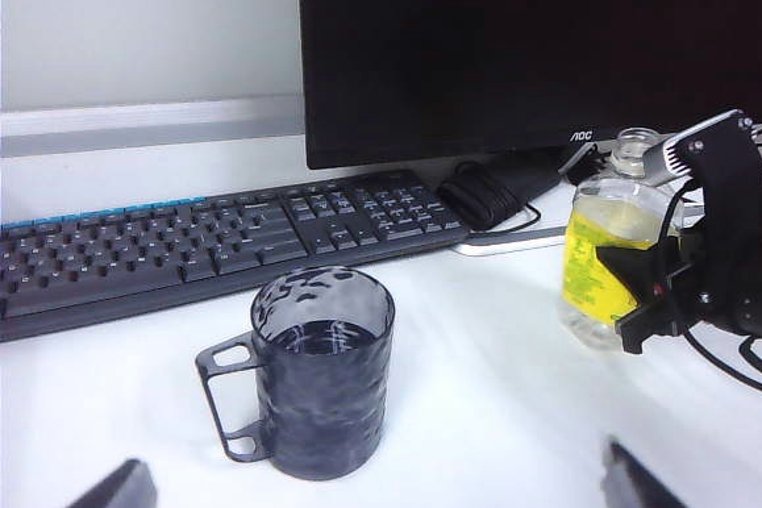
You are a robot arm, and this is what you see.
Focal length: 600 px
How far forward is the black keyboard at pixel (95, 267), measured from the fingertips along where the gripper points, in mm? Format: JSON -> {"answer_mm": 313}
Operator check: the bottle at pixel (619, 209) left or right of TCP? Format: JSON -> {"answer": "right"}
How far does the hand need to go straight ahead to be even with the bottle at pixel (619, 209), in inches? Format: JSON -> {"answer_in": 11.9}
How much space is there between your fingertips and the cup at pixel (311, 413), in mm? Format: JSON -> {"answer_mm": 228}
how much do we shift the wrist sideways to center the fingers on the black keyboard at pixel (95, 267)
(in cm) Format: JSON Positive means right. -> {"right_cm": -24.6}
